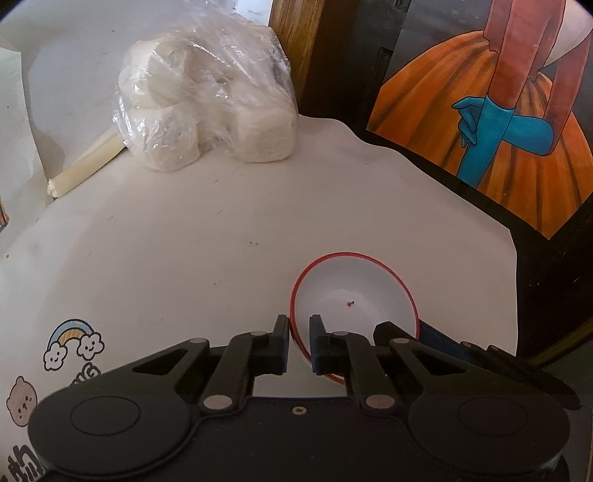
Depth check: which is nearer the camera, point (264, 94) or point (495, 146)? -> The closer one is point (264, 94).
Compare the depth of point (186, 38) and point (258, 43); which is closer to the camera? -> Point (186, 38) is nearer.
What depth would a depth sensor at the camera report for point (414, 367)? -> 7.1 centimeters, roughly.
What's the z-distance of point (225, 295) from the camera? -> Point (225, 295) sits about 19.6 centimeters away.
Find the depth of point (520, 174). -> The depth is 47.3 centimeters.
How long would a straight line from point (258, 43) to point (264, 94) be? -> Roughly 6.7 centimeters in a straight line.
Length of the straight line joining point (225, 295) and point (414, 367)? -> It comes to 15.2 centimeters.
